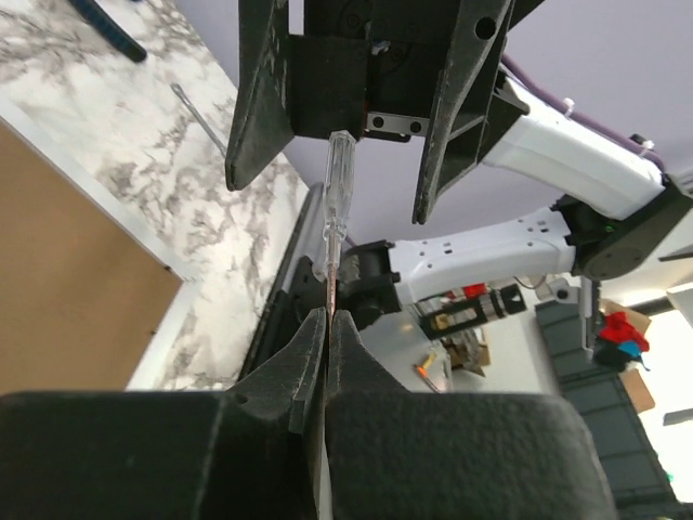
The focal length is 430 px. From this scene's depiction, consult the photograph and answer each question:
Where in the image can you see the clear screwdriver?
(336, 195)

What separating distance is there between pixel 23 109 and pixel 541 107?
407 mm

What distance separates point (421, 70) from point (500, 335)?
299.5 centimetres

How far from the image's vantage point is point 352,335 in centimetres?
11.6

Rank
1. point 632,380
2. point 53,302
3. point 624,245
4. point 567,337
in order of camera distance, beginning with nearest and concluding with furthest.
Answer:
point 53,302 < point 624,245 < point 632,380 < point 567,337

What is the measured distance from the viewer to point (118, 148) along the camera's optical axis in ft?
1.319

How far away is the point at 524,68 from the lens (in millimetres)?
615

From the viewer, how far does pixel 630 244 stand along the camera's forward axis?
1.345 ft

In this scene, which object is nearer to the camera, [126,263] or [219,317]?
[126,263]

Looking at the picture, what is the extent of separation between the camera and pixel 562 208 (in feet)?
1.504

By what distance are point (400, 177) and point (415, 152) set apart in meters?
0.054

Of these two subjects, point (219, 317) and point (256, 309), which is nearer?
point (219, 317)

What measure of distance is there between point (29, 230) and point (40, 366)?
0.093 meters

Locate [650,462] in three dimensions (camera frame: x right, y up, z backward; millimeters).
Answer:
(1573, -1031, -2200)

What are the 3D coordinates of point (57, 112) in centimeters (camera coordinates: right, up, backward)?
(-25.0, 13.1, -35.9)

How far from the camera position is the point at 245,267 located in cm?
50.8

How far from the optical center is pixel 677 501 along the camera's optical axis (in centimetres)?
207.3

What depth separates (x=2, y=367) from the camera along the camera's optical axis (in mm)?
240
